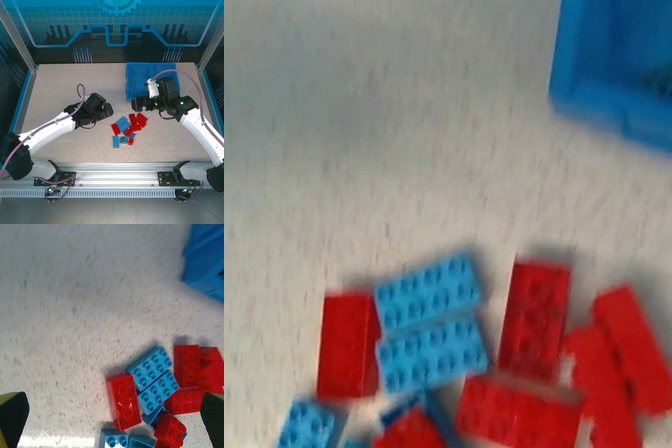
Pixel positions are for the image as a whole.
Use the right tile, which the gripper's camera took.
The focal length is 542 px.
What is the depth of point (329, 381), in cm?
32.5
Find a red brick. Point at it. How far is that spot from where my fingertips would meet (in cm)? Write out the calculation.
Where the fingertips would meet: pixel (421, 378), depth ≈ 9.3 cm
Red brick: pixel (345, 343), depth ≈ 32.9 cm
Ahead = object depth - fingertip depth = 32.9 - 9.3 = 23.6 cm
Right of the fingertips ≈ -4.3 cm
Down from the fingertips ≈ 6.7 cm
Straight-line distance = √(ahead² + right² + down²) = √(23.6² + (-4.3)² + 6.7²) = 24.9 cm
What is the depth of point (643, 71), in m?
0.339
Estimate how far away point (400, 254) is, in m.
0.359
